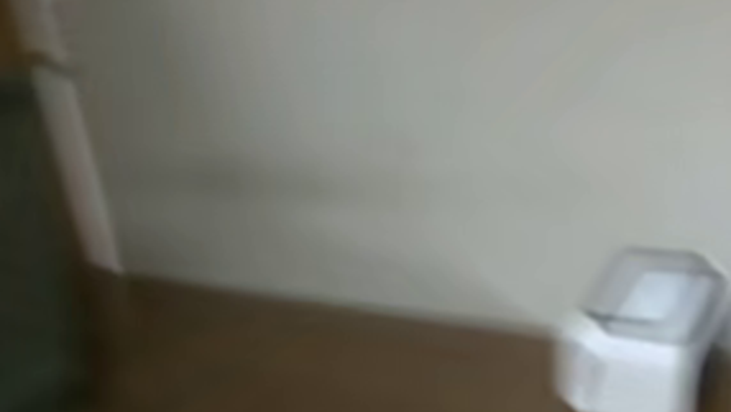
(1) Okay, pixel (152, 172) versus pixel (484, 182): which one's closer to the camera?
Solution: Pixel (484, 182).
(2) Pixel (72, 39) and pixel (425, 249): which is further from the camera?
Solution: Pixel (72, 39).
(3) Assess if pixel (180, 380) is at a larger distance from the camera than pixel (126, 116). Yes or no?
Solution: No.
(4) Judge whether pixel (333, 341) lies more than 1000 mm away from the camera. Yes or no?
Solution: No.
(5) how far is it pixel (484, 182) to pixel (333, 341)
Solution: 207 mm.
